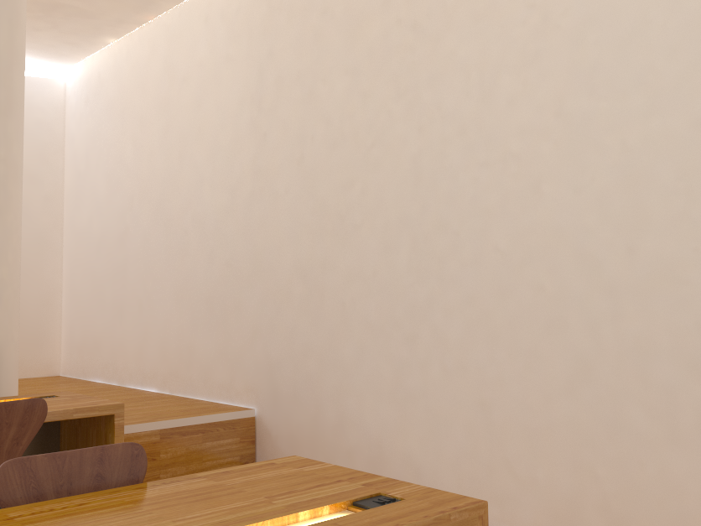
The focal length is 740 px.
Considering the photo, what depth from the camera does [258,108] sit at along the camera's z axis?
16.8 ft

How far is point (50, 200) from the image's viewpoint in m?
7.84

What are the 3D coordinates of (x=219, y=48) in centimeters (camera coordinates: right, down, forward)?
(-98, -160, 554)

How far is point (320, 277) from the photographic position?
453 centimetres

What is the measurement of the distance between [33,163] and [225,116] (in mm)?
3300

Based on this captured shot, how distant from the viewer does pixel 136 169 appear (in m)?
6.58

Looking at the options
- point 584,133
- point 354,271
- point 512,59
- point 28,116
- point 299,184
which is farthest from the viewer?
point 28,116

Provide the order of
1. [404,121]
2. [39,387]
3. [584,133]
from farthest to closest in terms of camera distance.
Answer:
[39,387] > [404,121] > [584,133]

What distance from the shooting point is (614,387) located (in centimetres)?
302

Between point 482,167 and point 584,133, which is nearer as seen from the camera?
point 584,133

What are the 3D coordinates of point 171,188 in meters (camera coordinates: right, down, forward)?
(-1.45, -0.61, 6.06)

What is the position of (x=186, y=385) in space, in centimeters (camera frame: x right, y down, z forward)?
(-126, 94, 577)

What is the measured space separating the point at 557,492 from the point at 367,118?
223 centimetres

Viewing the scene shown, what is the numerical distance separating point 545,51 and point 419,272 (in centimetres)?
127

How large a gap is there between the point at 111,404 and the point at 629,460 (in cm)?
235

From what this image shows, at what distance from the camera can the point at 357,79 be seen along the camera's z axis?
431 cm

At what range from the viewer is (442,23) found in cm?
380

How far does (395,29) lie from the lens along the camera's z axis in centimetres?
407

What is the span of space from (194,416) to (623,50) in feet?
10.8

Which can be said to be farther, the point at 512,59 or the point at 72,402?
the point at 72,402

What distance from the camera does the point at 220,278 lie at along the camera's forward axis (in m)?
5.43

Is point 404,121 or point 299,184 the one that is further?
point 299,184

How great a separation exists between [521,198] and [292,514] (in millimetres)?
2134
